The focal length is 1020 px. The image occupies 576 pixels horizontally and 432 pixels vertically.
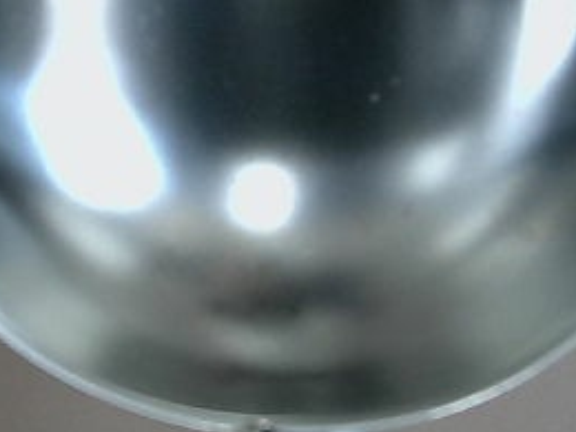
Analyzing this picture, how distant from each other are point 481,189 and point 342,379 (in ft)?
0.106

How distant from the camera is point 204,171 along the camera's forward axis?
13.0 cm

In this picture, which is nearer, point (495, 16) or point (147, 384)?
point (147, 384)

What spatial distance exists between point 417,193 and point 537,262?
0.017m

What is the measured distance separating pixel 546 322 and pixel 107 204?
0.056 meters

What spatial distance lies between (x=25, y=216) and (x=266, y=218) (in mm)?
30

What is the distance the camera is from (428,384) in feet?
0.401

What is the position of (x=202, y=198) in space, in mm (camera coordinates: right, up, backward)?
(-11, 2, -130)

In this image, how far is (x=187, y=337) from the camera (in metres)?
0.124

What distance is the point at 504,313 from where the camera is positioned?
0.130 m

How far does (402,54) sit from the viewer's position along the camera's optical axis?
0.134 metres

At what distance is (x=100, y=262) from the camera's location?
12.5 cm

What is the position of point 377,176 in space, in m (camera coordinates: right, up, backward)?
(0.011, 0.005, -0.134)

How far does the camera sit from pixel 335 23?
13.2cm

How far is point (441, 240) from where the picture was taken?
13.3 centimetres

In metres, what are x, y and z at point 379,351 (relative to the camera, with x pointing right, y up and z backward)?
(0.011, -0.016, -0.125)

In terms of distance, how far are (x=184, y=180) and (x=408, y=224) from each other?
0.096 feet

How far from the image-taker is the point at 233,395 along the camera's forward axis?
0.118 m
